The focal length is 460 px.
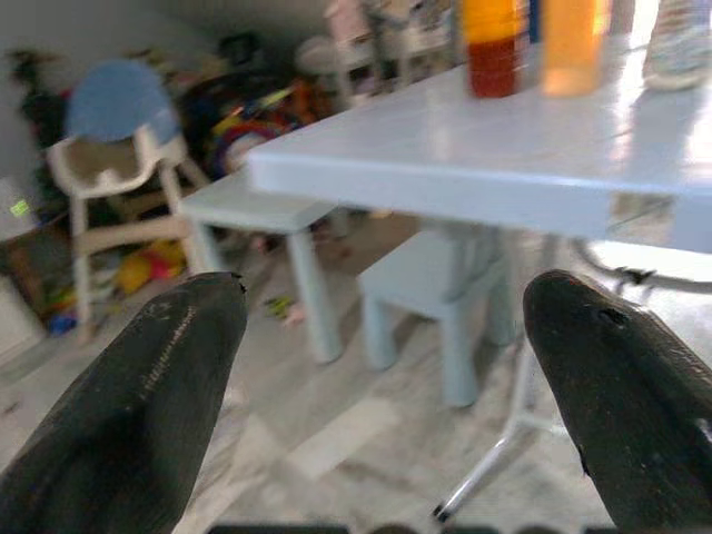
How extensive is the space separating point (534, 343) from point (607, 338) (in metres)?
0.032

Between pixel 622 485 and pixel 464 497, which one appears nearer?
pixel 622 485

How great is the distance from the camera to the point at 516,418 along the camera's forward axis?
2.762 ft

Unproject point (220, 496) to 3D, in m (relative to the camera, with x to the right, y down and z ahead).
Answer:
(-0.296, 0.491, 0.959)

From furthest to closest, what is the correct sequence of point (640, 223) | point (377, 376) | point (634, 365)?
point (377, 376) → point (640, 223) → point (634, 365)

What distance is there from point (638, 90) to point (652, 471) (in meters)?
0.486

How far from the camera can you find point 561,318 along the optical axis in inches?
3.47

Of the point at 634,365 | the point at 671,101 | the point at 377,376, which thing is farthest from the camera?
the point at 377,376

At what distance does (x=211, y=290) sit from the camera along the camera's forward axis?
0.086 meters

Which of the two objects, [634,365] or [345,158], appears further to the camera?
[345,158]

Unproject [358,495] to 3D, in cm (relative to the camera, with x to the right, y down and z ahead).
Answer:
(-0.4, 46.2, 90.9)

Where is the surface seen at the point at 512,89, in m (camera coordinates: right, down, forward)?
(0.175, -0.202, 0.525)

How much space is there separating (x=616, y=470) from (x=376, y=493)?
0.938 metres

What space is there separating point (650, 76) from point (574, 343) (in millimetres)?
466

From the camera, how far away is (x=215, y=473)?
101.0cm

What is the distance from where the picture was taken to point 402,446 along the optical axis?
990mm

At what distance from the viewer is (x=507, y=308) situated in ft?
3.801

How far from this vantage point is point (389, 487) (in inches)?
35.90

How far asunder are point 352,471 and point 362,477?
1.08 inches

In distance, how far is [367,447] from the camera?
100.1 centimetres

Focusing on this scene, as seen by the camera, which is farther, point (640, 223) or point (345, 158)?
point (345, 158)

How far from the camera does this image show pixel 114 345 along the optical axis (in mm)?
67
